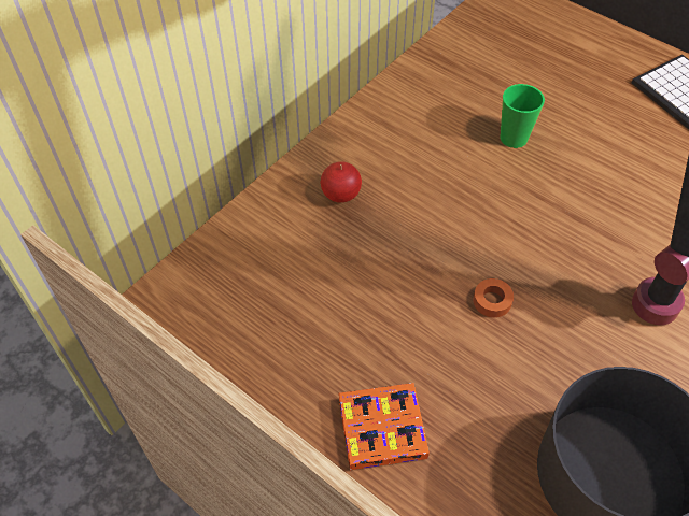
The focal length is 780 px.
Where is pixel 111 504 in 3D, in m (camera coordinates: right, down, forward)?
(-0.500, 0.530, 1.675)

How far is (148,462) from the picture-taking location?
1728mm

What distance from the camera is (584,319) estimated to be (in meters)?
1.18

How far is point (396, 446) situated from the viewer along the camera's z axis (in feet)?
3.42

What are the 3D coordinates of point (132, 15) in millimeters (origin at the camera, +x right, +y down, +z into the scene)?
(-313, -359, 1155)

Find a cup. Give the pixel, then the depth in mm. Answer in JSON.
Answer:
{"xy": [516, 120], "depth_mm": 1322}

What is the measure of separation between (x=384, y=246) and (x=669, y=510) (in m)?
0.55

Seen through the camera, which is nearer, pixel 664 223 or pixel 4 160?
pixel 4 160

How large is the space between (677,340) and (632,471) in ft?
0.75

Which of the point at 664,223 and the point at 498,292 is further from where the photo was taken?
the point at 664,223

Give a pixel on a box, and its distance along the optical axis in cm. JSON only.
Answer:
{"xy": [382, 426], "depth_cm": 105.8}

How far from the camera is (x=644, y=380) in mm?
1013

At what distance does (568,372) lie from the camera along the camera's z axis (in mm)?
1127

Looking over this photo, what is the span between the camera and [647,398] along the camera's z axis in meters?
1.04

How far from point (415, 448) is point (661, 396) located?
32.9 cm

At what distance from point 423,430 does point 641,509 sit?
294 mm

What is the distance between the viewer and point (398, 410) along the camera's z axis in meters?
1.07

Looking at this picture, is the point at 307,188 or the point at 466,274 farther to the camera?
the point at 307,188

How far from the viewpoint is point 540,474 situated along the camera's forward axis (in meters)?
1.02
